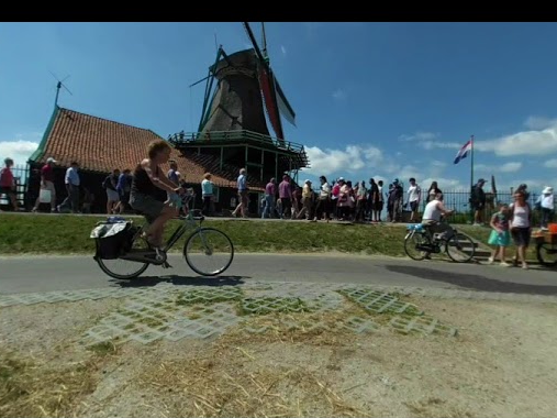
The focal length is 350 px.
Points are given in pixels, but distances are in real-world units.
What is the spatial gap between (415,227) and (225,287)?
7.35m

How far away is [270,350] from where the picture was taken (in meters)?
2.91

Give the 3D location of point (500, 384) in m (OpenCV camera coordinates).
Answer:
(1.62, 1.28, 2.57)

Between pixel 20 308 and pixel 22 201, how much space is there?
62.2 feet

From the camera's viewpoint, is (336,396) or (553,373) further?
(553,373)

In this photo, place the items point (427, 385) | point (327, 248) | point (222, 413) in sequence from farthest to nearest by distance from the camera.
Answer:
point (327, 248) > point (427, 385) > point (222, 413)

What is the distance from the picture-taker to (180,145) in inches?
1335

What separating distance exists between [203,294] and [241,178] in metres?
12.2

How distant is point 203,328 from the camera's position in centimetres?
334

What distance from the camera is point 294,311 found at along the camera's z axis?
397cm

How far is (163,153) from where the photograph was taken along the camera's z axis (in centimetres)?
559

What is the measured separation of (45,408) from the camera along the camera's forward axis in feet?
6.45

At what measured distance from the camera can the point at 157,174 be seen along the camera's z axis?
5.62 meters

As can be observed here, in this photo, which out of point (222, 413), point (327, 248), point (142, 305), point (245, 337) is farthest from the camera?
point (327, 248)

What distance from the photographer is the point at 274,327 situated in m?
3.44

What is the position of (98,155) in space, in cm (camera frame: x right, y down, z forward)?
(-1241, -365, 2374)

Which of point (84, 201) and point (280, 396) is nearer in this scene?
point (280, 396)

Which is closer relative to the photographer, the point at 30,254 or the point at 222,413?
the point at 222,413

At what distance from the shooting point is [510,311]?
182 inches

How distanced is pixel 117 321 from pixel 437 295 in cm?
443

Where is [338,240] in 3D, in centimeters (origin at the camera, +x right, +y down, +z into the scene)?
(203, 107, 1188)

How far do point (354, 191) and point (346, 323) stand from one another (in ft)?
42.5

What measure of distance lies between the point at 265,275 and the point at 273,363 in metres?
3.71
